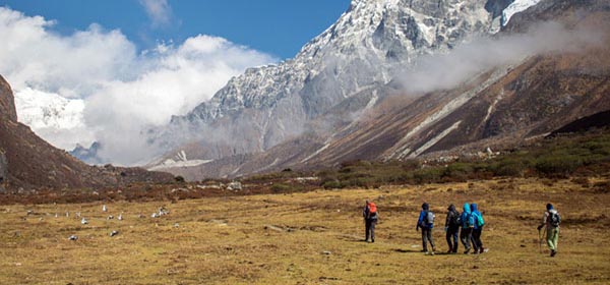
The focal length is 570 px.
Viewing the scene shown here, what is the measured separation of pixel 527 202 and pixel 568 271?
111 feet

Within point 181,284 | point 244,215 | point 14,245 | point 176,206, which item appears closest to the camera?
point 181,284

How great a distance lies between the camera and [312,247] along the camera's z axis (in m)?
31.5

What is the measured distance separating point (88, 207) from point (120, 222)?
24537 millimetres

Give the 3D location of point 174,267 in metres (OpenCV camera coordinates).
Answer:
(-5.82, 5.55, 25.33)

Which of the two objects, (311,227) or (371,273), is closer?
(371,273)

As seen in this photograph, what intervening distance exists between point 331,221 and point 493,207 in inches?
594

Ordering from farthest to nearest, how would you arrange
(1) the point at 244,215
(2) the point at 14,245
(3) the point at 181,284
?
(1) the point at 244,215 → (2) the point at 14,245 → (3) the point at 181,284

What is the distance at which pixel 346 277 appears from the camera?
869 inches

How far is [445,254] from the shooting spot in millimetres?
28594

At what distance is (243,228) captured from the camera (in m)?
43.9

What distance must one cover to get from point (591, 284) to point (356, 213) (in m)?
35.6

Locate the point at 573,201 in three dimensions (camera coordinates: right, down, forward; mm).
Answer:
(24598, 5347, 52000)

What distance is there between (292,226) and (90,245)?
640 inches

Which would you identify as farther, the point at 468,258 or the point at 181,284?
the point at 468,258

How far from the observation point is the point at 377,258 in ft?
89.7

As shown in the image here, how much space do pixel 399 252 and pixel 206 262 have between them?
9929mm

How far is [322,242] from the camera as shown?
3400cm

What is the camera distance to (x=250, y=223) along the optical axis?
159 feet

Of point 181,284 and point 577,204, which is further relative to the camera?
point 577,204

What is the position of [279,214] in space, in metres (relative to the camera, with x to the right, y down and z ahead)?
(-2.59, 7.16, 56.81)

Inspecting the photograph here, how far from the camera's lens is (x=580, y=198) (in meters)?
52.9

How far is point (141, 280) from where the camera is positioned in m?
21.9
